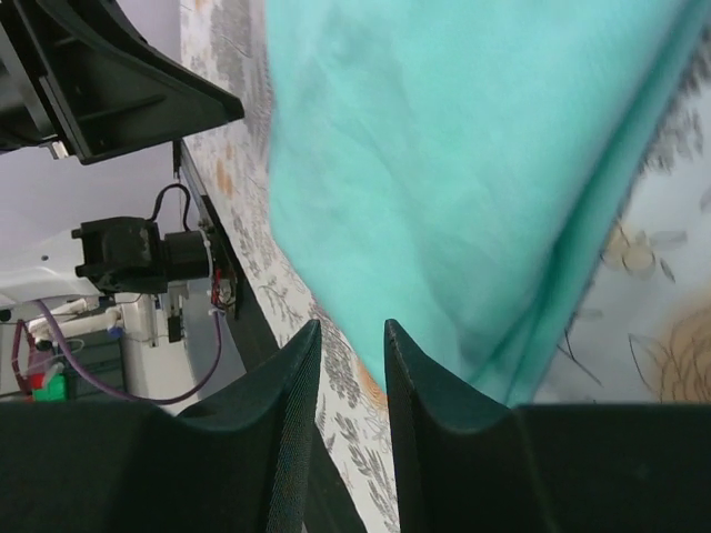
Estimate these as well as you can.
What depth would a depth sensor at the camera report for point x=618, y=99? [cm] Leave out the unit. 10.2
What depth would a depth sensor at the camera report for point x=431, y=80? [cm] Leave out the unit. 14.4
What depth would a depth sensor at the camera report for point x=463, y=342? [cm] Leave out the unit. 15.4
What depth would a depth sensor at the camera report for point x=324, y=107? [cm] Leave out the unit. 21.4
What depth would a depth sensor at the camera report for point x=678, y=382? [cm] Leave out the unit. 10.9
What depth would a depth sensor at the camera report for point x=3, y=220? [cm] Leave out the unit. 69.2
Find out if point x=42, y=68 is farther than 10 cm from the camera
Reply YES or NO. YES
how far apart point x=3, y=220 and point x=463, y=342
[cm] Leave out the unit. 81.5
